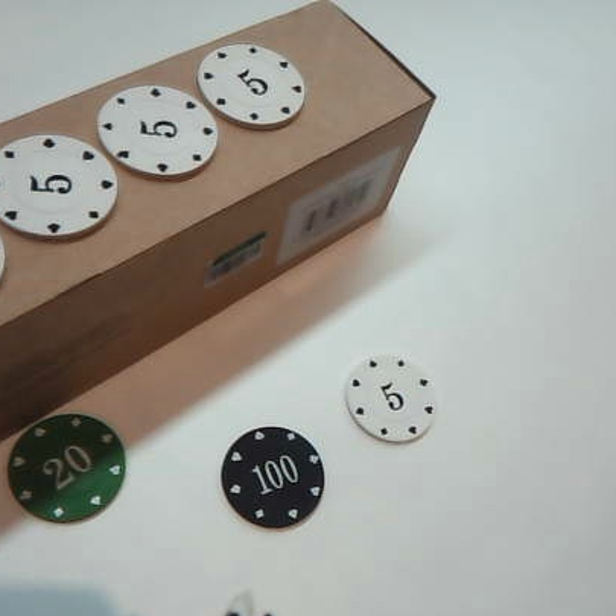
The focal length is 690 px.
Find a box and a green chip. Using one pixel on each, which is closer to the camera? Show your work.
Box: at (104, 289), depth ≈ 21.1 cm
Green chip: at (69, 466), depth ≈ 24.1 cm
Depths: 21.1 < 24.1
Closer: box
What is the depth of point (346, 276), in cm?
30.5
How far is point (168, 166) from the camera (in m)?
0.22
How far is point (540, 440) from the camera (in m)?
0.29
